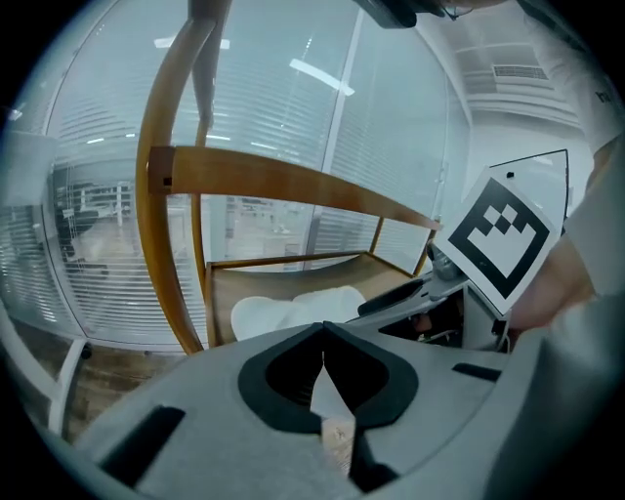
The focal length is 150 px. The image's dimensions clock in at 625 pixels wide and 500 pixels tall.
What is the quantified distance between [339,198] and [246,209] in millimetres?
426

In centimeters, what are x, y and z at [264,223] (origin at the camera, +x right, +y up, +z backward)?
(-18.0, 9.9, -48.3)

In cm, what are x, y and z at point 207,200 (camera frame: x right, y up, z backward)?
(-32.8, 15.5, -37.2)

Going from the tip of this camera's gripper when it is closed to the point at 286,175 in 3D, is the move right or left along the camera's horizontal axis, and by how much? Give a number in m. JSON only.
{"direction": "left", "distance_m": 0.024}

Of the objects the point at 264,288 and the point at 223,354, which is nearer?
the point at 223,354

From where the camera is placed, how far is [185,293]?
42.7 cm

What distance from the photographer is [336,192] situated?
0.099 meters

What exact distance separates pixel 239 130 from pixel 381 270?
27.26 inches

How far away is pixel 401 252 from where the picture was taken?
3.319 feet

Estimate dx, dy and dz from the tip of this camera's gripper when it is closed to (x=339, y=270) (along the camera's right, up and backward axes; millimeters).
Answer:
(71, -13, -403)

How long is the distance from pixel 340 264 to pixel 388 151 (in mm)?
610

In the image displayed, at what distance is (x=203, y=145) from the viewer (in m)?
0.198

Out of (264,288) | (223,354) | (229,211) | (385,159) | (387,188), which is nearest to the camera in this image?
(223,354)

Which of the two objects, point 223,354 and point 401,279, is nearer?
point 223,354

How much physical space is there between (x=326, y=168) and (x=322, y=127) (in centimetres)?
15.8

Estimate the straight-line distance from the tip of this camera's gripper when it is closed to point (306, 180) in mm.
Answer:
101

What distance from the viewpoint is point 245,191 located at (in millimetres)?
67

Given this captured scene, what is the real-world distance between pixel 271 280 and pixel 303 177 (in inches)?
13.33

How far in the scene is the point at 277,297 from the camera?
0.325m

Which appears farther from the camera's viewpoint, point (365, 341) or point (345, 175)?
point (345, 175)

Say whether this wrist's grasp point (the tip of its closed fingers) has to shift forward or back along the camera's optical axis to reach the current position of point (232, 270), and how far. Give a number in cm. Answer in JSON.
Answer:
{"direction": "forward", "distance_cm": 24.9}

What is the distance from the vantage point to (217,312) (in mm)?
227

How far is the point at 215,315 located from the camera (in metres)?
0.219

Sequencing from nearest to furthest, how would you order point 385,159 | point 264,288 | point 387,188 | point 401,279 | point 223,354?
point 223,354
point 264,288
point 401,279
point 385,159
point 387,188

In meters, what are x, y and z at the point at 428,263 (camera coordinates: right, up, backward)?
(1.215, -0.121, -1.392)

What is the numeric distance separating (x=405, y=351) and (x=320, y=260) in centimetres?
55.1

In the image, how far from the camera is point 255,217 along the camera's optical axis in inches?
18.19
